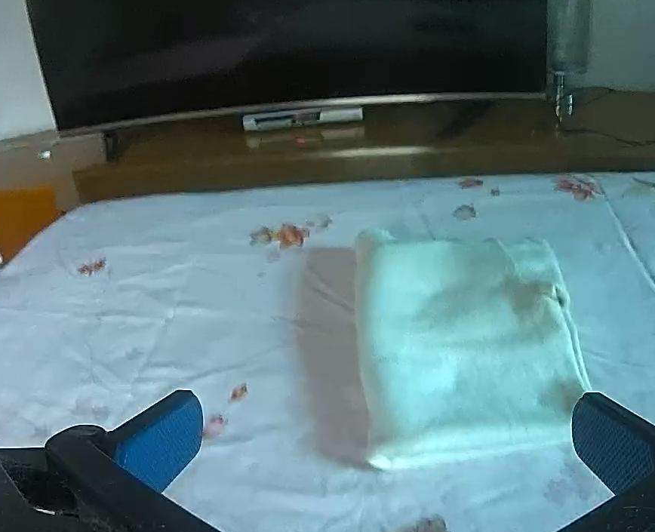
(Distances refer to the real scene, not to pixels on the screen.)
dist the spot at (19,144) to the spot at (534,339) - 160.9 centimetres
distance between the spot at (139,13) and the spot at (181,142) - 32.7 centimetres
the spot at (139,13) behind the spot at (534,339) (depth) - 68.0 centimetres
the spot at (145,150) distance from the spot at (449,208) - 87.4 centimetres
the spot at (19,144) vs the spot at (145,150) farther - The spot at (19,144)
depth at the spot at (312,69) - 114.6 centimetres
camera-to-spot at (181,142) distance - 129.2 centimetres
